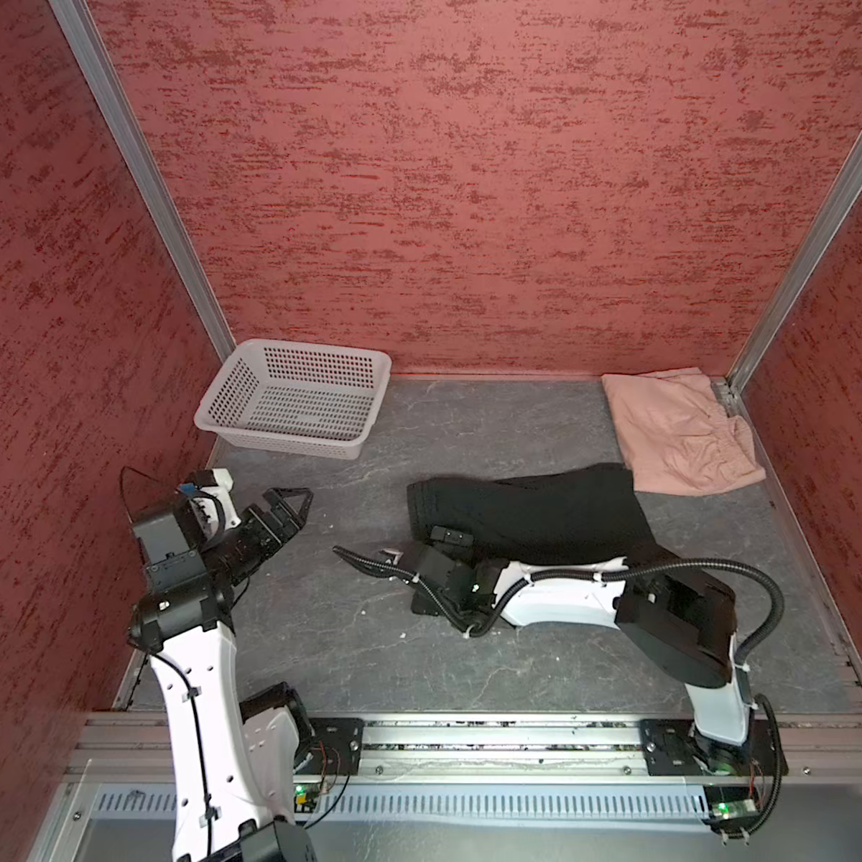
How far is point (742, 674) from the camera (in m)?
0.553
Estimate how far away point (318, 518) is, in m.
1.001
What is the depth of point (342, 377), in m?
1.183
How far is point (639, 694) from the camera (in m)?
0.807
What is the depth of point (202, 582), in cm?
51.8
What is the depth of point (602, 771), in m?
0.750
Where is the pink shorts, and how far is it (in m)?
(676, 437), 1.102 m
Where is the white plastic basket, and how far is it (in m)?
(315, 399), 1.188 m
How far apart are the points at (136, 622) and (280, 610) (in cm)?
39.4
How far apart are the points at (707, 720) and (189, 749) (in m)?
0.559
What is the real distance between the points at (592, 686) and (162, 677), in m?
0.613
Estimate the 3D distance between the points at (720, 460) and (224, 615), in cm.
92.8
